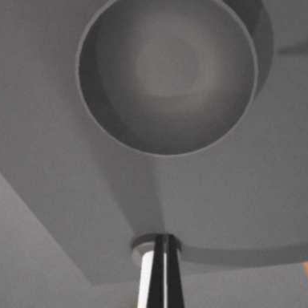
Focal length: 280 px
Seen from the camera, the bowl seen at (166, 73) lies at a depth of 29.4 cm.
Relative to the camera, the spot at pixel (226, 246) sits at a depth of 48.6 cm.
Between the bowl seen at (166, 73) and the spot at pixel (159, 38), the distance is 3.7 cm.
Depth comparison of the spot at pixel (6, 268) and the spot at pixel (159, 38): the farther is the spot at pixel (6, 268).
